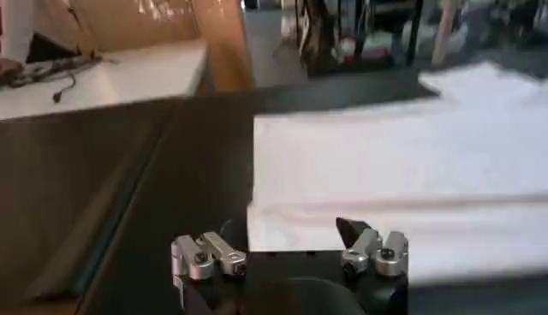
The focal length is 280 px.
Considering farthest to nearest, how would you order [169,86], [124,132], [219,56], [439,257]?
[219,56]
[169,86]
[124,132]
[439,257]

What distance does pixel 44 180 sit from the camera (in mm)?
497

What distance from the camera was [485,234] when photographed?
0.32 metres

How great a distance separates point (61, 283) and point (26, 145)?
435 mm

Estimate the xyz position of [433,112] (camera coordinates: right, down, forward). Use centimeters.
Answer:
(31.3, -8.8, 54.4)

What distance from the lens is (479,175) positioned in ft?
1.30

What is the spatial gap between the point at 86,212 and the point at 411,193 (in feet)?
1.55

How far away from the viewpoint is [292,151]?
50.2cm

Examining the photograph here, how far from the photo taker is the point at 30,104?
2.754 ft

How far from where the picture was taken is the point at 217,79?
132.3 centimetres

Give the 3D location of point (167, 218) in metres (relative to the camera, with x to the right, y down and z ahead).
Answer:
(-0.150, 0.087, 0.403)

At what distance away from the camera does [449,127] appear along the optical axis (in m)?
0.50

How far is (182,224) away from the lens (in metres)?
0.39

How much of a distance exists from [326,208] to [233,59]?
3.362 ft

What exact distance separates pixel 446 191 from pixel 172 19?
131.8cm

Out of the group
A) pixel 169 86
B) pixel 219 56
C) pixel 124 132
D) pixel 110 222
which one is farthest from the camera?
pixel 219 56

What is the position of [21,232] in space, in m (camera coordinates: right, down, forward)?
(-0.355, 0.106, 0.398)

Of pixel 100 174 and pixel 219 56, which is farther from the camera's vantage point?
pixel 219 56

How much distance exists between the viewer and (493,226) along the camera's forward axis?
0.33 metres

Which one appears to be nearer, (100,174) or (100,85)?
(100,174)

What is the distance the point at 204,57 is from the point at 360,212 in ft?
3.12

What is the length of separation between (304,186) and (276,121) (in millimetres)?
211

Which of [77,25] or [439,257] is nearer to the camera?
[439,257]
